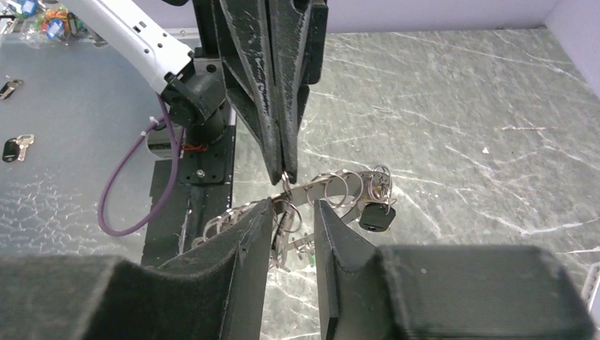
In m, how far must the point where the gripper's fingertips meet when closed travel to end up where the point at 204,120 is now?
0.319

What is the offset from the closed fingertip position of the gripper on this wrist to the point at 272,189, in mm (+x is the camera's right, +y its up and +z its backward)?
(-46, -15, -340)

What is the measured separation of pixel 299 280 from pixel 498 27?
2.451ft

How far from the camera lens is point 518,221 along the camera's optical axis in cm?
46.7

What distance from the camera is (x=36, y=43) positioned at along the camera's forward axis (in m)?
0.644

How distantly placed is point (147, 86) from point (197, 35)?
6.89 inches

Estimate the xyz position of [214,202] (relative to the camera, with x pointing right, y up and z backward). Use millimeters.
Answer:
(-141, -53, -473)

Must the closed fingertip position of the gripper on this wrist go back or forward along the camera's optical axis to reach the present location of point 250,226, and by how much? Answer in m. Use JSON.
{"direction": "back", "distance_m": 0.044}

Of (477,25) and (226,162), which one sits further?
(477,25)

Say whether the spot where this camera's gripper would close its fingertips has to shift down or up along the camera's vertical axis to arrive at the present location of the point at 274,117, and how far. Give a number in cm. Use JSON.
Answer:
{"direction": "up", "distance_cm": 4.1}

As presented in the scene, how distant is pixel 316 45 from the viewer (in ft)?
0.593

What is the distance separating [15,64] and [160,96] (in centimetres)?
43.9

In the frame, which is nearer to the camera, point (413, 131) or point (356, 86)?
point (413, 131)

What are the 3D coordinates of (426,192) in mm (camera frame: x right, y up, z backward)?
(193, -38, -489)

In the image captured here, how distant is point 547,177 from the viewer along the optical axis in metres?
0.506

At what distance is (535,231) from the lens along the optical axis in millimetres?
460

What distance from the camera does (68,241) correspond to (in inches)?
17.27

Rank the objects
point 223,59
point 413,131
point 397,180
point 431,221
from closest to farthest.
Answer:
point 223,59
point 431,221
point 397,180
point 413,131

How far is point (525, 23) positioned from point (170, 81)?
814mm

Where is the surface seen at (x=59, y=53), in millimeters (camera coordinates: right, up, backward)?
(-512, 238, -630)

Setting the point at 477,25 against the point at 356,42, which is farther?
the point at 477,25

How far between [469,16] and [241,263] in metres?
0.822

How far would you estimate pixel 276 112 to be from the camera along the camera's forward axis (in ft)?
0.456

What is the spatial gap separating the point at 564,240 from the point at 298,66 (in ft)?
1.718

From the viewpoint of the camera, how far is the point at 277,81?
0.454 ft

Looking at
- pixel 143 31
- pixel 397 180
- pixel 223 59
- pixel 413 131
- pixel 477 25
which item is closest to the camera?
pixel 223 59

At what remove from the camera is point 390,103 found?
1.901 feet
